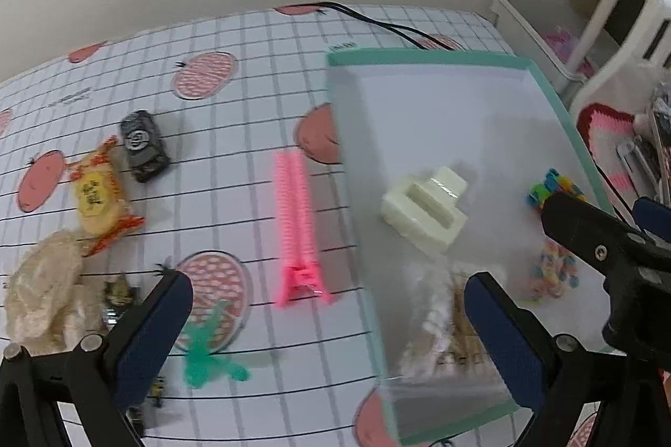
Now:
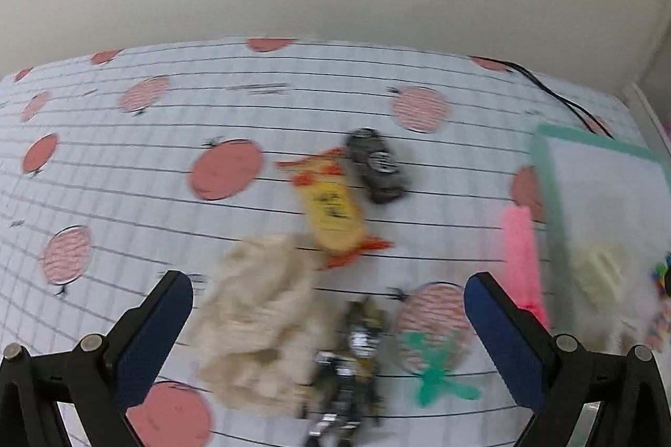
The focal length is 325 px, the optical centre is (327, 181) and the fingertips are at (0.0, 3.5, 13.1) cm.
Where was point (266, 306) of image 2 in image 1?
[48, 293]
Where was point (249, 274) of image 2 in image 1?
[28, 268]
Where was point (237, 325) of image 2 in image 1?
[32, 314]
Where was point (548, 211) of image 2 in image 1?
[345, 149]
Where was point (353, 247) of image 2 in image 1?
[109, 230]
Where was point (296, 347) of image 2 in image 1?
[70, 329]
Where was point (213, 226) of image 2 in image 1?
[30, 234]
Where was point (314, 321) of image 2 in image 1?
[79, 304]
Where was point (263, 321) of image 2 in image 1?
[46, 307]
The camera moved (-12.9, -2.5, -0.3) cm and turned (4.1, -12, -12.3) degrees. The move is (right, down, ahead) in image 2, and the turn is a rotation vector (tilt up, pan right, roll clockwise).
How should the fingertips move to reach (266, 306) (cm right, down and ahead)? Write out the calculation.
Same point in image 1: (48, 293)
Lens distortion: too large to triangulate
Estimated depth ≈ 17.4 cm
Right of the camera ≈ -3.5 cm
Down from the camera ≈ 7.2 cm
Offset = (right, down, depth) − fingertips = (-3.5, 7.2, 17.4) − (0.0, 3.5, 13.1) = (-3.5, 3.7, 4.3) cm
Between the fingers? no
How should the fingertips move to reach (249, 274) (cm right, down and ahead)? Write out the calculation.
Same point in image 1: (28, 268)
Lens distortion: too large to triangulate
Estimated depth ≈ 17.6 cm
Right of the camera ≈ -4.5 cm
Down from the camera ≈ 5.3 cm
Offset = (right, down, depth) − fingertips = (-4.5, 5.3, 17.6) − (0.0, 3.5, 13.1) = (-4.5, 1.8, 4.5) cm
Between the fingers? no
